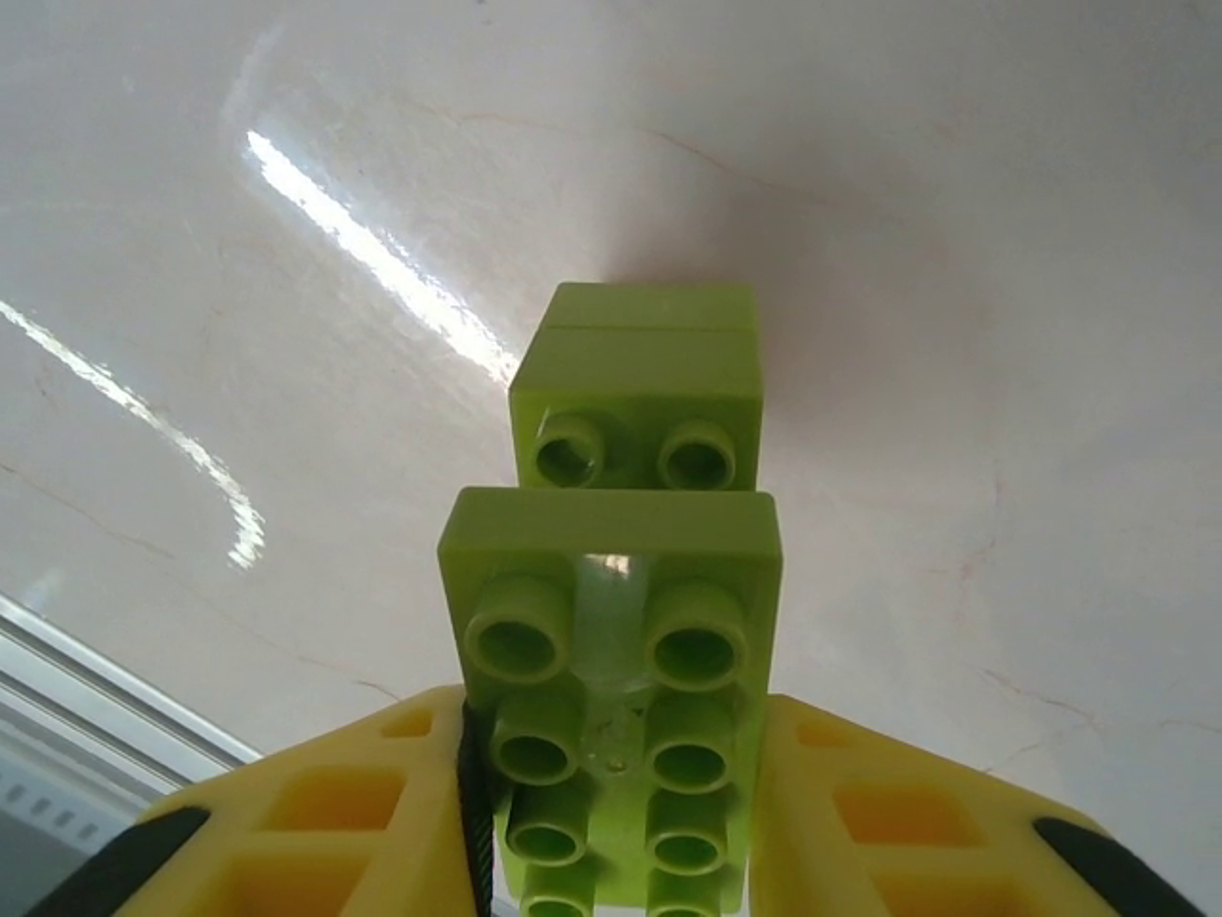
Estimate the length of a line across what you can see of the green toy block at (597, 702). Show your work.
Physical size ≈ 3.1 cm
Endpoints: (468, 701), (762, 705)
Size in pixels = √((762 - 468)² + (705 - 701)²) = 294 px
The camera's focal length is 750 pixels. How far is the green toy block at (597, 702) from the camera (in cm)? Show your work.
Distance = focal length × physical size / size in pixels = 750 × 3.1 / 294 = 7.9 cm
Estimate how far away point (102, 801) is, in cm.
30.7
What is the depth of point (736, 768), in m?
0.080
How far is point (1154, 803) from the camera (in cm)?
23.0
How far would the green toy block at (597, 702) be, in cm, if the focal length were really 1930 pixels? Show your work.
Distance = focal length × physical size / size in pixels = 1930 × 3.1 / 294 = 20.4 cm
